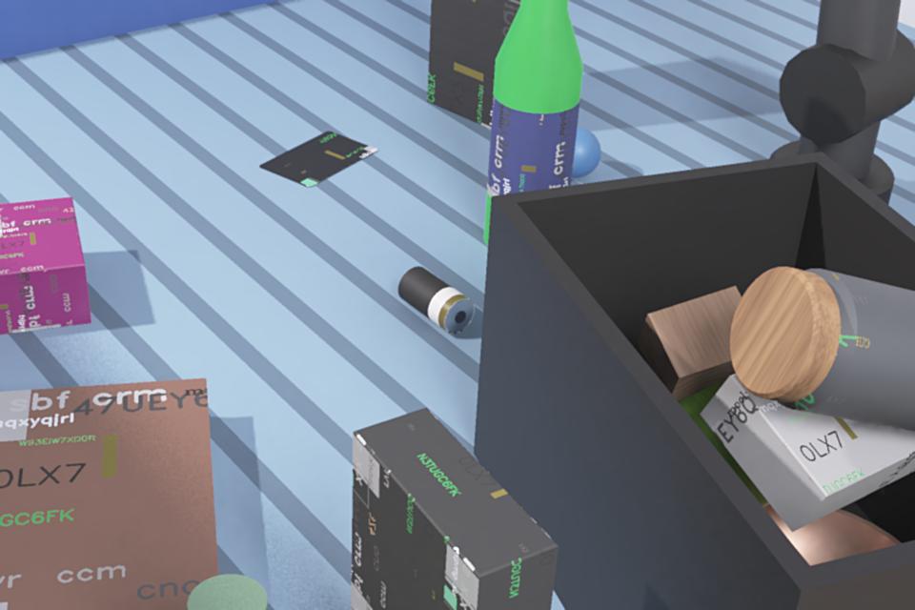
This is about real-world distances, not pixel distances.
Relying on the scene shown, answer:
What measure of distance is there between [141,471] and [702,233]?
0.332m

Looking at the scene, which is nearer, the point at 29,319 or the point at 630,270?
the point at 630,270

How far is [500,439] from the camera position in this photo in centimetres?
77.1

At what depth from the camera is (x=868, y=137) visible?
1.045 m

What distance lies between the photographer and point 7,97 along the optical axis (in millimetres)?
1192

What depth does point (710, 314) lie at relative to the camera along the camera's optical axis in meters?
0.692

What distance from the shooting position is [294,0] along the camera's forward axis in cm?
141.4

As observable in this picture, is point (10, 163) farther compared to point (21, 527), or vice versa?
point (10, 163)

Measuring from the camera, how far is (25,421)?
2.565 ft

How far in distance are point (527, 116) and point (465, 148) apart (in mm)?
209

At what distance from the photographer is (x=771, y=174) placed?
0.774m

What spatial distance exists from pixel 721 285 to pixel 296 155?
0.439 metres

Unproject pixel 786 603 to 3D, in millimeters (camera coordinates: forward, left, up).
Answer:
(505, -118, -107)

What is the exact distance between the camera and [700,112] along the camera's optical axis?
1.234 meters

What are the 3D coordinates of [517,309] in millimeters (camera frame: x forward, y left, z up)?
(717, -30, -2)

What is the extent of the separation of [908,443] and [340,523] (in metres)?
0.299

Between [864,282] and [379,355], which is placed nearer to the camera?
[864,282]
